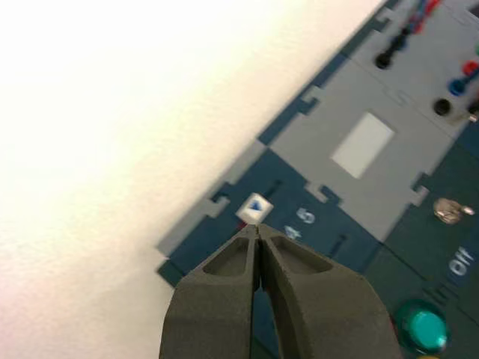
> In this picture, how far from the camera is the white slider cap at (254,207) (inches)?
About 7.9 inches
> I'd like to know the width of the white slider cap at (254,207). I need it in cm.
About 1.6 centimeters
